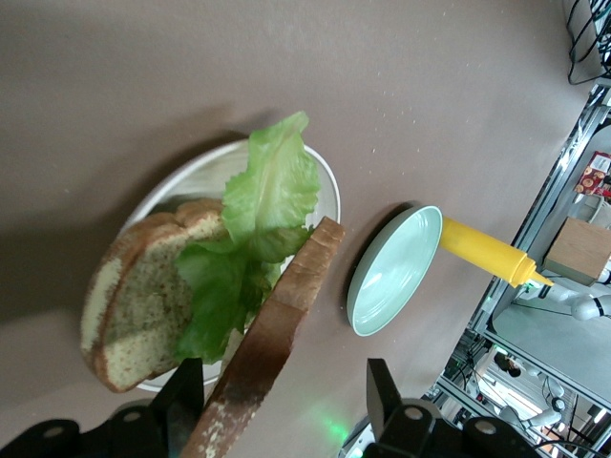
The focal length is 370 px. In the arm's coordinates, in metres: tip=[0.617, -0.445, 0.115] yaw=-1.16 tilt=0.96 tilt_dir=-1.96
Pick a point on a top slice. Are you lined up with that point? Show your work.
Top slice: pixel (271, 334)
Where the gripper would land if it went straight down: (193, 284)
Gap right in the picture ≈ -0.001 m
Gap up in the picture ≈ 0.027 m (measured in the arm's xy plane; from this camera angle, the point appears below the landing spot)
Picture right, in the arm's axes = (cos(yaw), sin(yaw)) = (cos(-1.16), sin(-1.16)) = (0.399, -0.917)
Picture up, in the arm's axes = (-sin(yaw), cos(yaw)) = (0.917, 0.399)
Move = gap right × picture right + gap up × picture up = -0.001 × (0.399, -0.917) + 0.027 × (0.917, 0.399) = (0.024, 0.012) m
New position = tip + move = (0.617, -0.445) + (0.024, 0.012) = (0.641, -0.433) m
Distance to move = √(0.024² + 0.012²) = 0.027 m
Lined up (within 0.02 m)? 0.027 ≥ 0.02, so no
